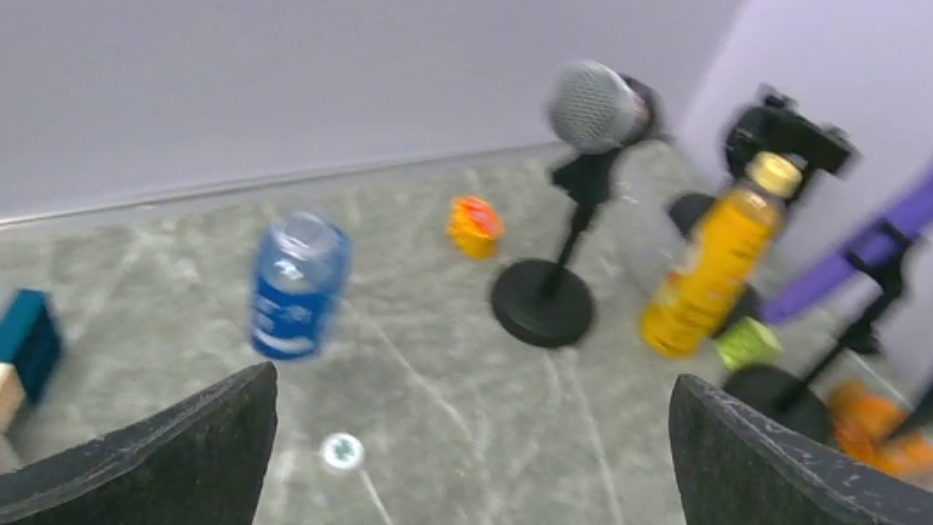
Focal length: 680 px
Which way should the camera turn, left or right, for the bottle at (685, 310) to still be visible after whatever is at the centre of the current view has left the frame?
Answer:
right
If this photo were printed mirror-reversed across a two-page spread, which page would the cap at (777, 174) be on, left or right?
Answer:
left
